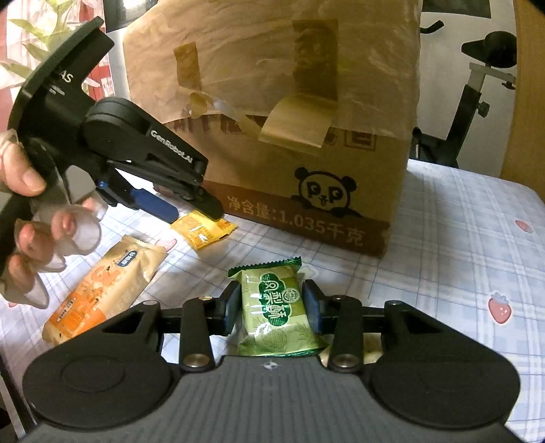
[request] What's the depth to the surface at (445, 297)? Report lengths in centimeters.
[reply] 14.6 centimeters.
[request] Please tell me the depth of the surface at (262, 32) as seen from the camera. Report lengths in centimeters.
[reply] 12.9 centimeters.
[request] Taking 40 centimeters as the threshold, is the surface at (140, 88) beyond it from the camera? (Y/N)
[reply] N.
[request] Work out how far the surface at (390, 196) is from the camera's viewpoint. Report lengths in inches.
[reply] 6.0 inches.
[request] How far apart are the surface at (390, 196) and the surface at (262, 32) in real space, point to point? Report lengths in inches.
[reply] 5.4 inches.
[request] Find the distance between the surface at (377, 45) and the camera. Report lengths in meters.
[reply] 0.104 meters.
